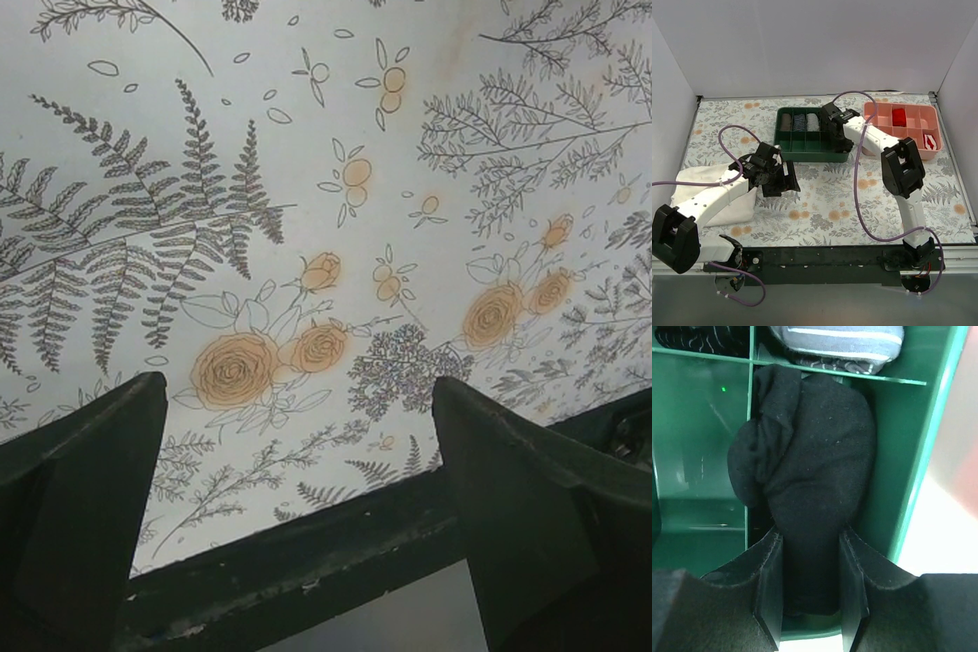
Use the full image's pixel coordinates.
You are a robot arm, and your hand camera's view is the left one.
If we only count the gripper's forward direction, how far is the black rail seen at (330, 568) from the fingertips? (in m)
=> 0.022m
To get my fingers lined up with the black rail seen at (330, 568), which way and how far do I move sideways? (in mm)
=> 19mm to the right
